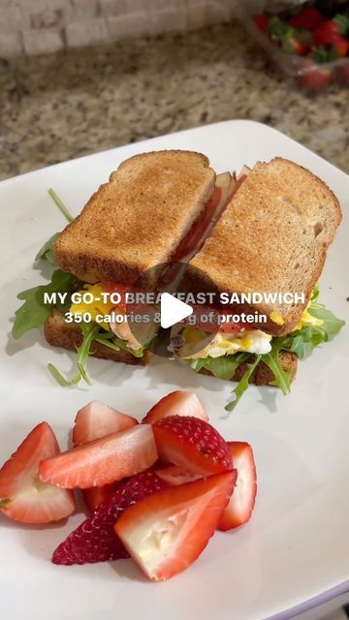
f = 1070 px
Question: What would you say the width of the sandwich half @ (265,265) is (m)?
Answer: The sandwich half @ (265,265): about 0.074 meters.

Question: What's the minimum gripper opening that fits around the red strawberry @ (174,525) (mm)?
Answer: Maybe 29 millimeters.

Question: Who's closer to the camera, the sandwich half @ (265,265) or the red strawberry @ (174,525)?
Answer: Going with the red strawberry.

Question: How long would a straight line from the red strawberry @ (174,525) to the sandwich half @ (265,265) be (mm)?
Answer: I get 136 millimeters.

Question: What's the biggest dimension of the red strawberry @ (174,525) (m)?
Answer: 0.049 meters, roughly.

